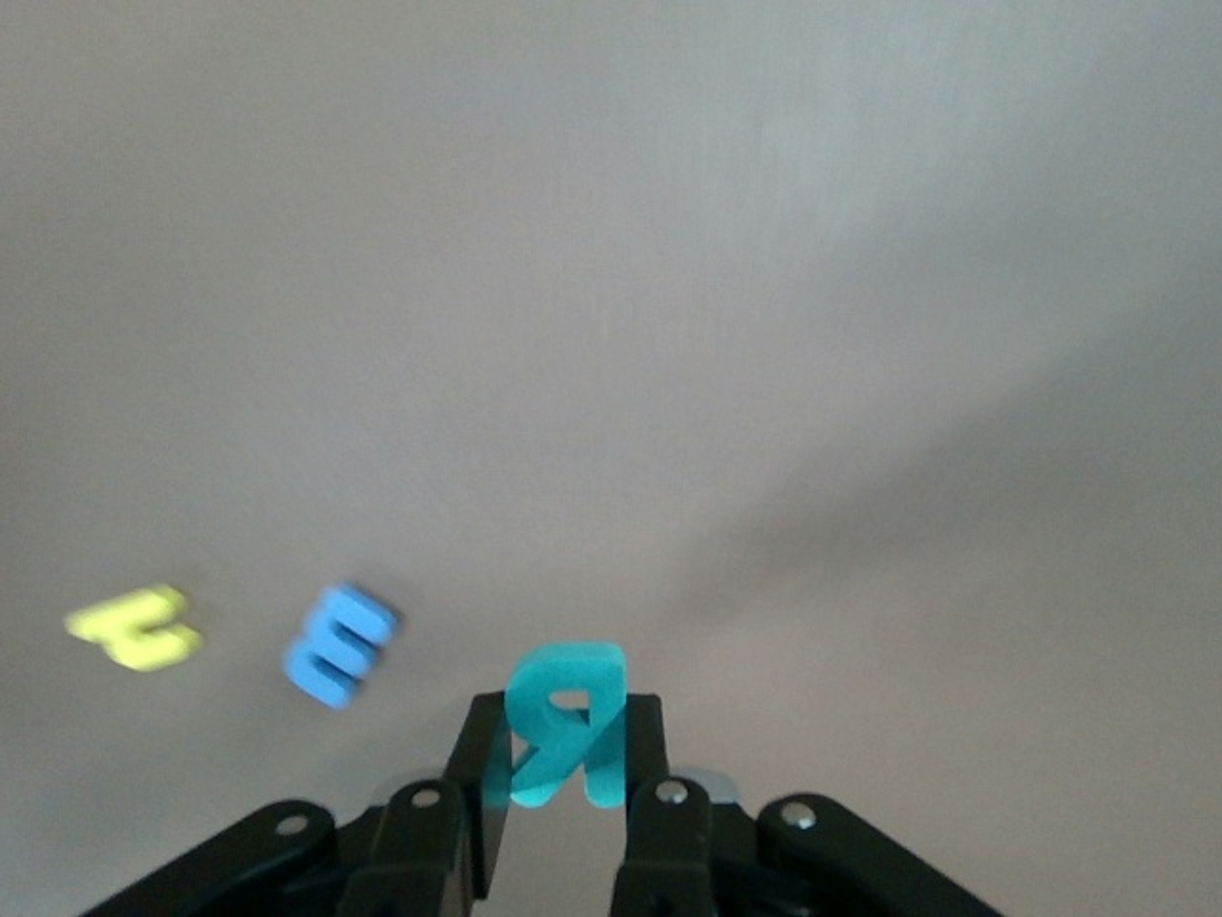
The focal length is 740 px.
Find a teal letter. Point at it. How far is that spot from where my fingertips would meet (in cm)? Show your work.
Where the fingertips would meet: pixel (566, 730), depth ≈ 16.4 cm
Teal letter: pixel (566, 740), depth ≈ 14.7 cm
Ahead = object depth - fingertip depth = 14.7 - 16.4 = -1.7 cm
Right of the fingertips ≈ 0.1 cm
Down from the fingertips ≈ -0.4 cm
Distance = √(ahead² + right² + down²) = √((-1.7)² + 0.1² + (-0.4)²) = 1.7 cm
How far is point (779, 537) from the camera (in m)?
0.244
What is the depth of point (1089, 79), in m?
0.225
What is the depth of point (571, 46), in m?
0.230
